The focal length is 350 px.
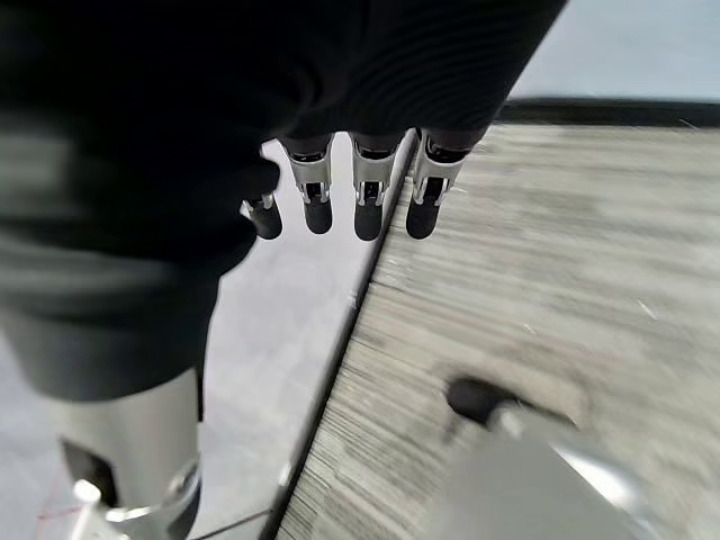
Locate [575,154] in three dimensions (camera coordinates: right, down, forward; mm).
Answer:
(430, -245, 657)

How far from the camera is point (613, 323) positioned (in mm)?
574

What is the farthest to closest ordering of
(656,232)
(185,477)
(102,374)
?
(656,232)
(185,477)
(102,374)

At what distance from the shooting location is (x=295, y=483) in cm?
77.5

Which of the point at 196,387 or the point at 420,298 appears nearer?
the point at 196,387

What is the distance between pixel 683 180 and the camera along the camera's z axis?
572 mm

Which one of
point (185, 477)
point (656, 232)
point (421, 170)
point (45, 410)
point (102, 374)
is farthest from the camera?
point (656, 232)

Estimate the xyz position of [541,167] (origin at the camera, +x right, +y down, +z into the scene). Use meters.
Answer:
(0.380, -0.229, 0.679)

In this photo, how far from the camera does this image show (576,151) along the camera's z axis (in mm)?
657

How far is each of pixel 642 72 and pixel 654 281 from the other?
0.322 metres

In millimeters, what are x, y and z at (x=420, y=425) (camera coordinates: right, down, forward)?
(150, 267, 684)

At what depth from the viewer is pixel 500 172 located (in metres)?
0.715

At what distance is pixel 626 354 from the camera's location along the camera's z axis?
1.830 ft

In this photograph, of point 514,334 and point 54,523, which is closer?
point 54,523

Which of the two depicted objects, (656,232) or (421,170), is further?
(656,232)

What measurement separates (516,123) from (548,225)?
227 millimetres

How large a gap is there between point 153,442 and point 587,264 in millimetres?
708

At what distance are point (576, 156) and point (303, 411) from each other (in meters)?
0.713

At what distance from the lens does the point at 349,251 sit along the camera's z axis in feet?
2.220

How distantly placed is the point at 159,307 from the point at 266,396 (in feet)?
1.949

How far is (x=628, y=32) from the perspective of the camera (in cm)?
49.2

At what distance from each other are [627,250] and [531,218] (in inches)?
6.16

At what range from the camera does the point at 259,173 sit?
67 millimetres
